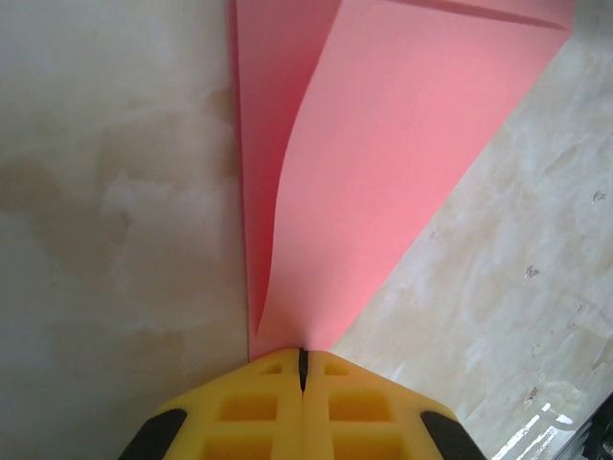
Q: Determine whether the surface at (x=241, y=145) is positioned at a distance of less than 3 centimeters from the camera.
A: nope
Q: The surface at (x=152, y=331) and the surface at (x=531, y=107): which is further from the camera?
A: surface at (x=531, y=107)
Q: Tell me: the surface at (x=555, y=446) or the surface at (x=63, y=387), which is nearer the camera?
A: surface at (x=63, y=387)
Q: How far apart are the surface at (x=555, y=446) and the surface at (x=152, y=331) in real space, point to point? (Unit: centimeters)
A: 31.6
